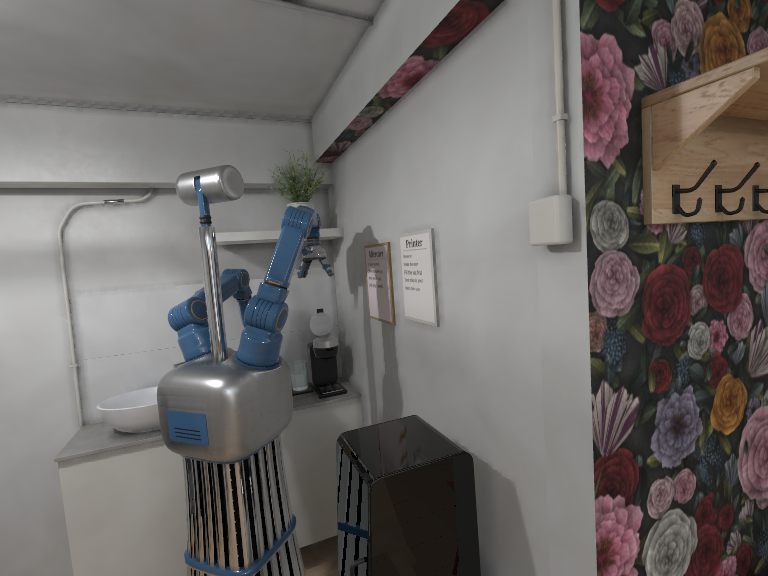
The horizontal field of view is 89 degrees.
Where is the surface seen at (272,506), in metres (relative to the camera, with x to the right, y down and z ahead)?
(-0.388, 0.760, 1.360)

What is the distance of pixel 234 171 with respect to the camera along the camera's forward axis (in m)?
1.305

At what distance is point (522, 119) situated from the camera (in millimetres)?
818

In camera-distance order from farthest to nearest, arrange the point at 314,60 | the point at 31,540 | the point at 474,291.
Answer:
the point at 31,540, the point at 314,60, the point at 474,291

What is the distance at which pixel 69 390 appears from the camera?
1.812 metres

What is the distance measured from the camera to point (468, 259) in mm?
1042

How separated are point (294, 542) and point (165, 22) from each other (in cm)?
180.1

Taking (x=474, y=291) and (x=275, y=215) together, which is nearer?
(x=474, y=291)

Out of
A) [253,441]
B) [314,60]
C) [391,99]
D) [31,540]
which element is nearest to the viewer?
[253,441]

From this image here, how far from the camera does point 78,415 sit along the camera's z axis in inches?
71.32

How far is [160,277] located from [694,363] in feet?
6.871

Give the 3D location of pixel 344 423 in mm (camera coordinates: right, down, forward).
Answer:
(-201, 690, 1991)

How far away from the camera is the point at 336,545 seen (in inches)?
85.64

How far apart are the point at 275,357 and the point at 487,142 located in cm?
92.8

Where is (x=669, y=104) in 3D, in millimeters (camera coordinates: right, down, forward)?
(511, -329, 701)

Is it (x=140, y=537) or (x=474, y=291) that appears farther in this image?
(x=140, y=537)

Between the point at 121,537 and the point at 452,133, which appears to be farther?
the point at 121,537

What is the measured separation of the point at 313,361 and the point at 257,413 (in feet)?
2.710

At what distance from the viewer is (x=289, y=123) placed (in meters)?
2.015

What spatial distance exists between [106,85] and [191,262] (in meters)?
0.811

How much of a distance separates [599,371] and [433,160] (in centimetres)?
72.9

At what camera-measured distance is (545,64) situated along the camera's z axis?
2.462ft

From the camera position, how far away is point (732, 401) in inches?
35.69
